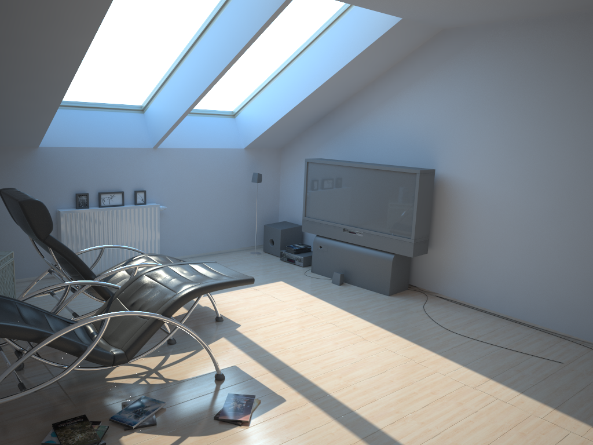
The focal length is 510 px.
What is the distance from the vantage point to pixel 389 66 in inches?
239

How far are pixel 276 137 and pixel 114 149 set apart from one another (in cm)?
224

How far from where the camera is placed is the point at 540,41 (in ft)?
15.6

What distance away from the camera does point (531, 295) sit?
198 inches

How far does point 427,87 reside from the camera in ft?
18.8

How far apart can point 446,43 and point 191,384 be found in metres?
4.29

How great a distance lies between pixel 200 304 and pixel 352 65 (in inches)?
122

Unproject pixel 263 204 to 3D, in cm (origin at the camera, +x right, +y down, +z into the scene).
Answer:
(-49, -27, 777)

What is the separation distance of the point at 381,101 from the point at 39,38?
149 inches

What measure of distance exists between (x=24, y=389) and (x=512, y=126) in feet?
15.2

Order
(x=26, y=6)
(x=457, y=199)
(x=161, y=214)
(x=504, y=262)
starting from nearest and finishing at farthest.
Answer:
(x=26, y=6)
(x=504, y=262)
(x=457, y=199)
(x=161, y=214)

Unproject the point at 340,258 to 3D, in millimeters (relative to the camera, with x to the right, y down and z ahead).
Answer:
(541, 435, 6271)

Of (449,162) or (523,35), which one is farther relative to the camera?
(449,162)

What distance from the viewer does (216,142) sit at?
23.4ft

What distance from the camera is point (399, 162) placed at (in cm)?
612

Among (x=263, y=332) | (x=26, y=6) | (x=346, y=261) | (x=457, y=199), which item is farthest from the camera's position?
(x=346, y=261)

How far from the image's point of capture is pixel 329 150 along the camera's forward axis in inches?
276

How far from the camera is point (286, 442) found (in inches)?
120

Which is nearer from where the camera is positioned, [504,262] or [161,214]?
[504,262]

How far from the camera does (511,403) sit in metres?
3.59

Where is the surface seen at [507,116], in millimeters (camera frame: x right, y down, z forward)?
(2076, -1048, 5066)

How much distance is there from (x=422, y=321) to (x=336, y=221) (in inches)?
69.8

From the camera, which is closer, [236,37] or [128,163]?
[236,37]
